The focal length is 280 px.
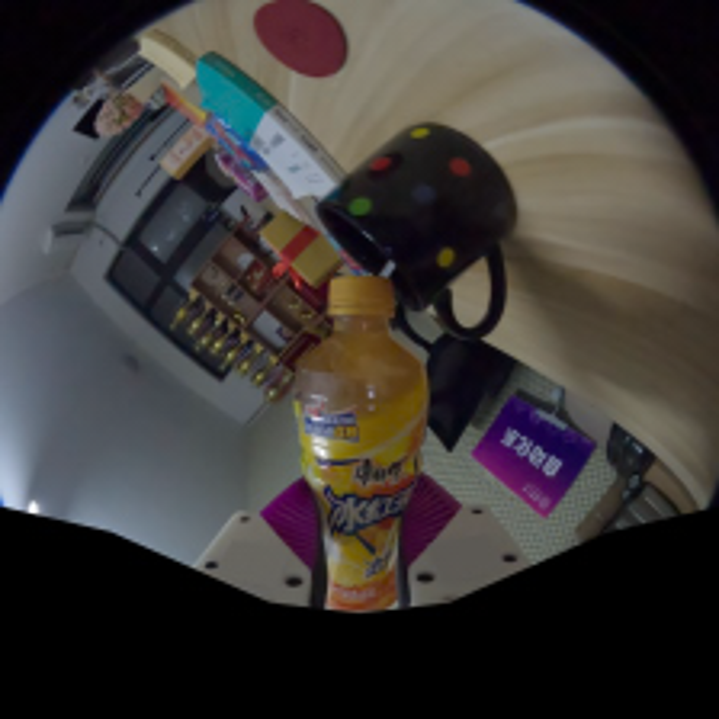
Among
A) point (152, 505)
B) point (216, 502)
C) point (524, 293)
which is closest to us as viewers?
point (524, 293)

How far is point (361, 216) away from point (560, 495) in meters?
1.390

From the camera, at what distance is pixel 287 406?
131.32 inches

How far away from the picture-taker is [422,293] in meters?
0.131

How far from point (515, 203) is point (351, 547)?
197 millimetres

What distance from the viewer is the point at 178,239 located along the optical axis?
2.659 meters

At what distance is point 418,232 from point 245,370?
11.608ft

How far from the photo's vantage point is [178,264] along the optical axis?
2.785 m

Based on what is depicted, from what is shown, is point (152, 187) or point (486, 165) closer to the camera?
point (486, 165)

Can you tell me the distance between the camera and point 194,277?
2.706 meters

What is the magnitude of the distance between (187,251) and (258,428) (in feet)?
8.083

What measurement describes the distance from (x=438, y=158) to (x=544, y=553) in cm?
148.4

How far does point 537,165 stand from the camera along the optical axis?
3.09 inches

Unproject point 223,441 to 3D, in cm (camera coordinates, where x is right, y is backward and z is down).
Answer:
(-174.5, -317.9, 106.1)

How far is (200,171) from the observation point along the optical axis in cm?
239.9

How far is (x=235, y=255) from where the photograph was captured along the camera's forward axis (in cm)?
273.2

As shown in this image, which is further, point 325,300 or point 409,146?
point 325,300

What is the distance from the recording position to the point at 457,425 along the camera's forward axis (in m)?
1.319

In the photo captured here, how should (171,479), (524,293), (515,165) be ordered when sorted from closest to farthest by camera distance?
(515,165) < (524,293) < (171,479)

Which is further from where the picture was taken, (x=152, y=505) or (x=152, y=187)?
(x=152, y=187)

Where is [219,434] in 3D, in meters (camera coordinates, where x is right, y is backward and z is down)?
(-1.806, -3.217, 0.990)

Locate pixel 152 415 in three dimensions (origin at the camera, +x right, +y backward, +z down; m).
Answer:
(-2.342, -2.476, 0.649)

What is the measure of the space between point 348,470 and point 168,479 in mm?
2972
